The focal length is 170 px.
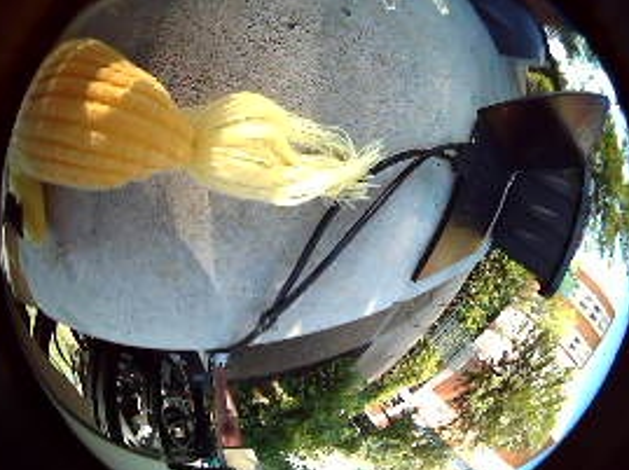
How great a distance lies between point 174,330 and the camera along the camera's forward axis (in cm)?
12.0

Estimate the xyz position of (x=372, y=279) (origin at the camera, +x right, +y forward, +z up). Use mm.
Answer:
(67, 197, -52)

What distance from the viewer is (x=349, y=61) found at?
0.070 meters

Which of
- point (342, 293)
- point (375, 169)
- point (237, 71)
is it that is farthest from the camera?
point (342, 293)

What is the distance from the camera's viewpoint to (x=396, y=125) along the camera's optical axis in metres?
0.103

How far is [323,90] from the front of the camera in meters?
0.075

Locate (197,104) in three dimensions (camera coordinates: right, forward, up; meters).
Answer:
(-0.054, 0.057, 0.058)

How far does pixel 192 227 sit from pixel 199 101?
0.066m

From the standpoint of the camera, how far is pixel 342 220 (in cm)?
12.9

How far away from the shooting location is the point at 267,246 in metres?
0.114

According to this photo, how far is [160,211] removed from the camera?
2.95 inches

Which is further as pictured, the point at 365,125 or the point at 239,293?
the point at 239,293

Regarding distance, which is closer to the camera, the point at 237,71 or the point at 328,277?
the point at 237,71

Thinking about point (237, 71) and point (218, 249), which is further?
point (218, 249)

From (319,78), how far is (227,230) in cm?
10.0

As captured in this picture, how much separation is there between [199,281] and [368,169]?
0.135 metres

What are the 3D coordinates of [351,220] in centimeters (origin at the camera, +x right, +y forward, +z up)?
(2.9, 13.3, 1.0)

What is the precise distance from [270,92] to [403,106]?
3.70 inches

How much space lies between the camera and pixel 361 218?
0.126 m

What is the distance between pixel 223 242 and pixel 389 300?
0.259 m

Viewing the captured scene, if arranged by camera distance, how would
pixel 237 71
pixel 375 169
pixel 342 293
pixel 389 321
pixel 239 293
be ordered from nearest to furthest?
pixel 237 71 → pixel 375 169 → pixel 239 293 → pixel 342 293 → pixel 389 321

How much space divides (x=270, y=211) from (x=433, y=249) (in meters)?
0.212

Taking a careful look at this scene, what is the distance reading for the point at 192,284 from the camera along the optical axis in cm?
10.6
